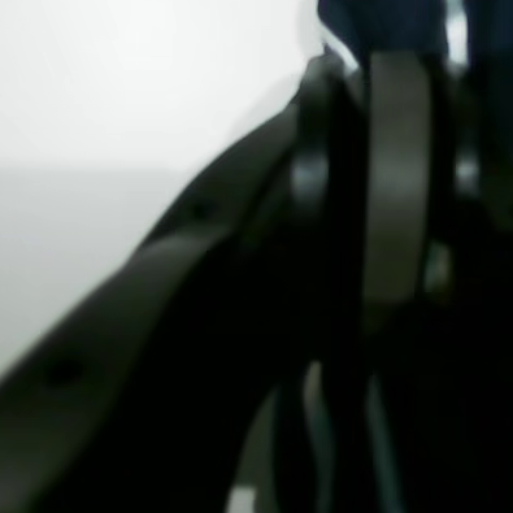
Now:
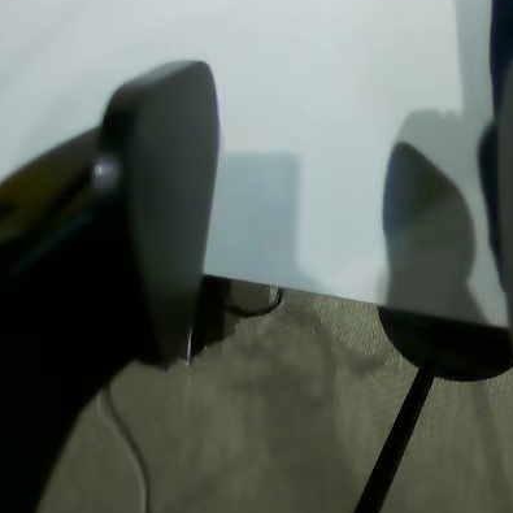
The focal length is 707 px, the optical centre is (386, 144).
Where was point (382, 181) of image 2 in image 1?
out of view
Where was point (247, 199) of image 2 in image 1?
out of view
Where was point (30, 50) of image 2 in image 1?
out of view
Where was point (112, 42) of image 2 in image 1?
out of view
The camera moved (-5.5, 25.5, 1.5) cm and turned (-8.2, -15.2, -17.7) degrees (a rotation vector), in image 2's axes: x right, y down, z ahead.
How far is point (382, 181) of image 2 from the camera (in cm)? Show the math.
In image 1: out of view, so can't triangulate
Depth by eye ≈ 18.9 cm
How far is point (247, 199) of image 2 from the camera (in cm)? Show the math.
In image 1: out of view, so can't triangulate
Depth by eye ≈ 20.2 cm
